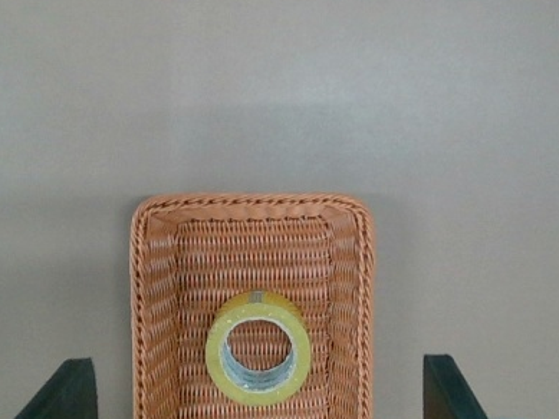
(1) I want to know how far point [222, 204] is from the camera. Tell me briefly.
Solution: Roughly 56.8 cm.
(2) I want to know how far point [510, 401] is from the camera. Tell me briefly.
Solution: Roughly 66.0 cm.
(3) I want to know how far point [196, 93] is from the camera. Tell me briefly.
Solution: Roughly 60.6 cm.
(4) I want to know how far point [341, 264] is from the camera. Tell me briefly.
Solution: Roughly 62.0 cm.
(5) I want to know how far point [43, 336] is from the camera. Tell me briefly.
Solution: Roughly 63.7 cm.
